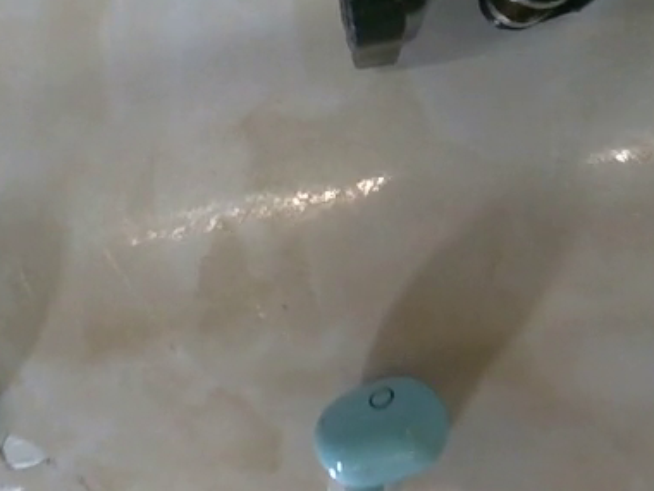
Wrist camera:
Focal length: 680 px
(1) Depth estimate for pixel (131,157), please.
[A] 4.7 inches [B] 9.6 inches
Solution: [A]
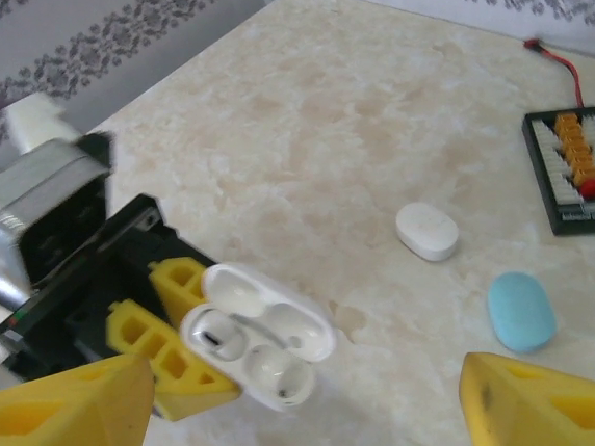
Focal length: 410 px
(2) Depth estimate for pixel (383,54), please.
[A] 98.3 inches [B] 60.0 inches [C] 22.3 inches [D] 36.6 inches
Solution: [C]
